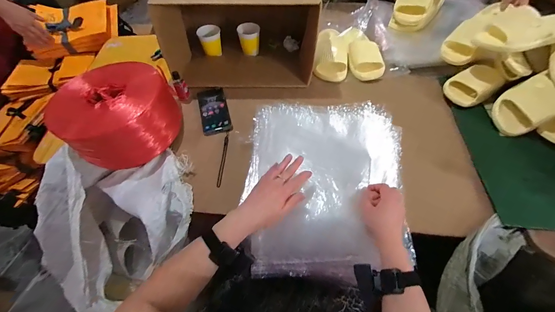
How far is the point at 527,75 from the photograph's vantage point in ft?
2.26

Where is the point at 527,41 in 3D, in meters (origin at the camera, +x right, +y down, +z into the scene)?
(0.587, -0.269, 0.627)

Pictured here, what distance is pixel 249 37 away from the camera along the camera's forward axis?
827 millimetres

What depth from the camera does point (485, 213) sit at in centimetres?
55.0

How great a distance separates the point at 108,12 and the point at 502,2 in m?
1.42

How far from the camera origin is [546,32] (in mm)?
609

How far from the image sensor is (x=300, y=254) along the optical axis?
0.53m

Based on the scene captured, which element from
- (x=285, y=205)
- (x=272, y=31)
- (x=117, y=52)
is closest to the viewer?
(x=285, y=205)

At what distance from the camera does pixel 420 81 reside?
0.80 meters

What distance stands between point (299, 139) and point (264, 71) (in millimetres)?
284

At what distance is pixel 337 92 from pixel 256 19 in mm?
346

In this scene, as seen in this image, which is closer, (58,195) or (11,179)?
(58,195)

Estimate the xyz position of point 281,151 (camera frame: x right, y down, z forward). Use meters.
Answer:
(0.008, -0.010, 0.618)

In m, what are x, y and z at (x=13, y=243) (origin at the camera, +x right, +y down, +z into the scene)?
(-1.283, 0.423, 1.298)

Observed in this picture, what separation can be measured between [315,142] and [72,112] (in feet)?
1.81

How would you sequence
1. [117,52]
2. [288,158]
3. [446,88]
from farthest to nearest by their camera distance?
[117,52]
[446,88]
[288,158]

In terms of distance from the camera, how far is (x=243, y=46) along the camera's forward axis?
834mm

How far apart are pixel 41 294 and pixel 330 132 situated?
1491mm

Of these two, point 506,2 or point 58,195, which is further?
point 506,2

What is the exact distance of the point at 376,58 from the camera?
811 millimetres

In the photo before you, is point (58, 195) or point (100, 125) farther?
point (58, 195)

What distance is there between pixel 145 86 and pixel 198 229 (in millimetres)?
336

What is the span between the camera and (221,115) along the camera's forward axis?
2.370 ft
